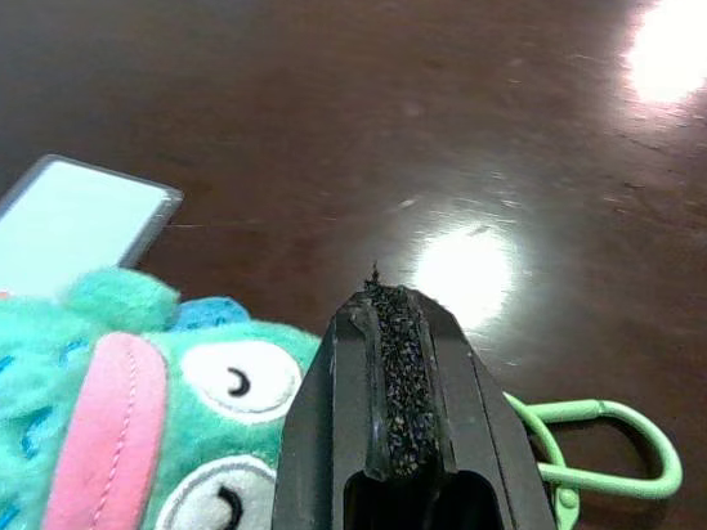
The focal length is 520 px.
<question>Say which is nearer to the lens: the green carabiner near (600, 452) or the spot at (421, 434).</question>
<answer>the spot at (421, 434)</answer>
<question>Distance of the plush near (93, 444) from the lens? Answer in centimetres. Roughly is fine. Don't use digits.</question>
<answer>eight centimetres</answer>
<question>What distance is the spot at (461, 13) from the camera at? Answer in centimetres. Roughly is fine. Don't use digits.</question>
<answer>twenty-one centimetres</answer>
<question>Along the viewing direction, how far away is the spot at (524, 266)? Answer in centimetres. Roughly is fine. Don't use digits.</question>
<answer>fourteen centimetres</answer>
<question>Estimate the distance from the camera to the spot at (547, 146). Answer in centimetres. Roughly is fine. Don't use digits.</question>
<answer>seventeen centimetres</answer>
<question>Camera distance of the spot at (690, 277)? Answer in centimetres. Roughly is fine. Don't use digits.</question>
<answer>fourteen centimetres</answer>
